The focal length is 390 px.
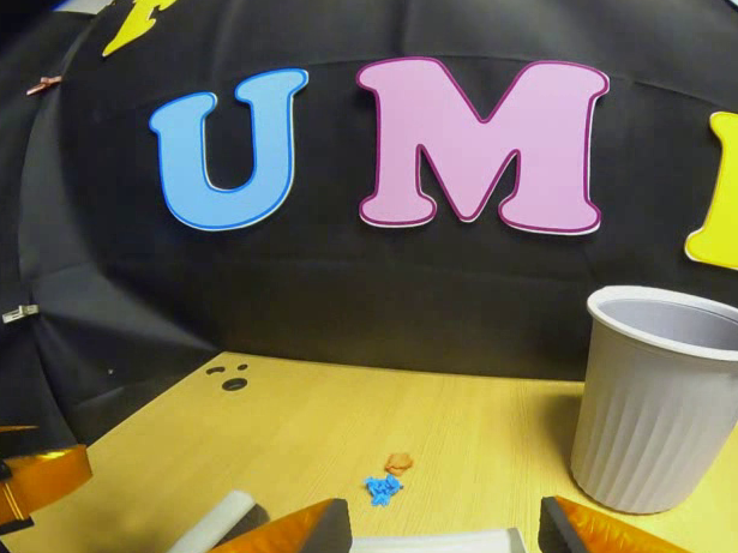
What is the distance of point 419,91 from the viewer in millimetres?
497

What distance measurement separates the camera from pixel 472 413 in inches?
21.44

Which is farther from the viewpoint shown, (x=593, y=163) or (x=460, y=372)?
(x=460, y=372)

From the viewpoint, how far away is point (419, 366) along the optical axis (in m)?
0.674

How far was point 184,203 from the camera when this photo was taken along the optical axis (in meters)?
0.671

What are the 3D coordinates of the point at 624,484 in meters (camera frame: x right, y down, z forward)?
(0.253, 0.233, 0.269)

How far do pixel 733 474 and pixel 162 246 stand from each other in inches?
43.08

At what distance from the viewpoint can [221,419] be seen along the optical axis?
576 mm

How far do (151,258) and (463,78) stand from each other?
71.8 cm

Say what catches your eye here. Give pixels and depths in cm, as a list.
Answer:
- white ribbed garbage bin (665,401): 23.1 cm

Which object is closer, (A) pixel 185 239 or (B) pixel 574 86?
(B) pixel 574 86

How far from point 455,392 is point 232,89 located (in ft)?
2.380

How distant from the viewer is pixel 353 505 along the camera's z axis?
0.367 metres

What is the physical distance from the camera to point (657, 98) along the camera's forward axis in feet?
1.268

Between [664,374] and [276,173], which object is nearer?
[664,374]

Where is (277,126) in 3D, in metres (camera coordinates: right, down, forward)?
(-0.157, -0.280, 0.574)

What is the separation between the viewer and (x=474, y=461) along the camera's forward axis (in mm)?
428

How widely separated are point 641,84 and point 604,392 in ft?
1.629
